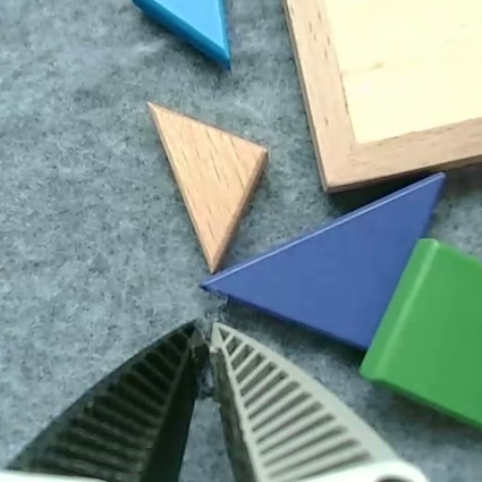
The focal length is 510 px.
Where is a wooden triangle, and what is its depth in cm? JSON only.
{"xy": [216, 184], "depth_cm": 13.2}
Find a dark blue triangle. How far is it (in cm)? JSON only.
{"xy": [345, 270], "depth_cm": 12.6}
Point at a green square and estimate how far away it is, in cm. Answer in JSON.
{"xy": [453, 331], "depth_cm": 11.8}
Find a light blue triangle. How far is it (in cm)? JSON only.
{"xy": [193, 10], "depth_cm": 13.6}
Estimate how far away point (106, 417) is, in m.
0.09
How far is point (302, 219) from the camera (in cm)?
13.7
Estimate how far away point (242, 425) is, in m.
0.09
